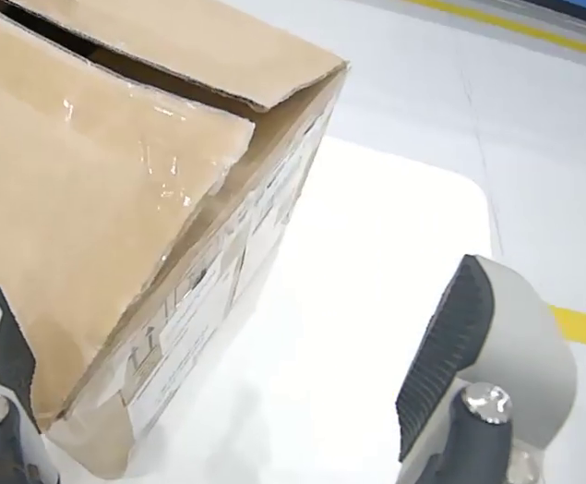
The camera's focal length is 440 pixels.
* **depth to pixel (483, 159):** 1.57 meters
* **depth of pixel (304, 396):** 0.32 meters
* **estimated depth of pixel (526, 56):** 2.04 meters
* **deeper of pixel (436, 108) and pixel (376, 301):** pixel (436, 108)
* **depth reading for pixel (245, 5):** 1.75 meters
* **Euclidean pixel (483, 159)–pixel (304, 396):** 1.45 meters
